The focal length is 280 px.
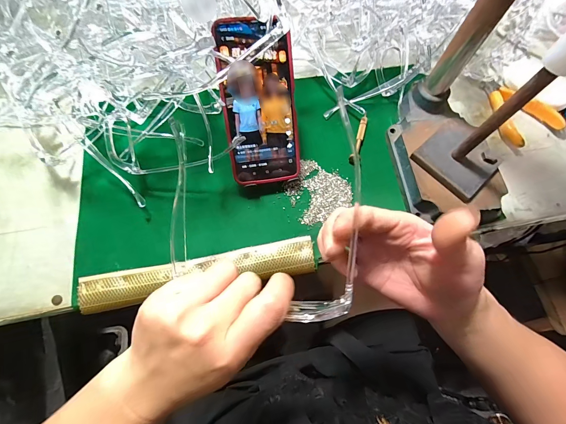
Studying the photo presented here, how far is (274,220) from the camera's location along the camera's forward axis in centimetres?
33.5

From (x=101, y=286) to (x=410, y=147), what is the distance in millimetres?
390

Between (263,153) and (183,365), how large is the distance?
0.752 ft

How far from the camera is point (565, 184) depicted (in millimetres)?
369

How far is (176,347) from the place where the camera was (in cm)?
16.0

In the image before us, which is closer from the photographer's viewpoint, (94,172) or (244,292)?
(244,292)

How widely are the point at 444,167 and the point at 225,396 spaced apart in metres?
0.45

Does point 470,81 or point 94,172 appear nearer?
point 94,172

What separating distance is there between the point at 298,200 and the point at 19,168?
14.05 inches

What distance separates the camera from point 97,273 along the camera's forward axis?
0.991ft

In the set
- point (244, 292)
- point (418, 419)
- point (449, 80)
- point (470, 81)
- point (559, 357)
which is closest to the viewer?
point (244, 292)

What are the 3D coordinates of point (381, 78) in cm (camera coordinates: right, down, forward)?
(14.4, -19.5, 40.2)

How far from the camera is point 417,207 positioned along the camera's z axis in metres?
0.33

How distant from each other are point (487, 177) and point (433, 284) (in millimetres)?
191

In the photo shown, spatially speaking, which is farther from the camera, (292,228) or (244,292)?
(292,228)

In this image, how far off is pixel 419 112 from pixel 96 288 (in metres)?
0.45

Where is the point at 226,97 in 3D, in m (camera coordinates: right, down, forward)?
(-0.061, -0.124, 0.298)

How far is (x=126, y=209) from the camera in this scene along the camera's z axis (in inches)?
13.06

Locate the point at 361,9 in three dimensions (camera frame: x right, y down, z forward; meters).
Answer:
(0.104, -0.269, 0.365)

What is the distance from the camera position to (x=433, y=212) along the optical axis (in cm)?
32.5

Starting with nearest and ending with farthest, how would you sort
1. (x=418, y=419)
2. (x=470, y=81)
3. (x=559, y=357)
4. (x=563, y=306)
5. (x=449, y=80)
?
(x=418, y=419), (x=559, y=357), (x=449, y=80), (x=470, y=81), (x=563, y=306)

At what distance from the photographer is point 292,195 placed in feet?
1.14

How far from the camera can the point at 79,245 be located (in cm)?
31.3
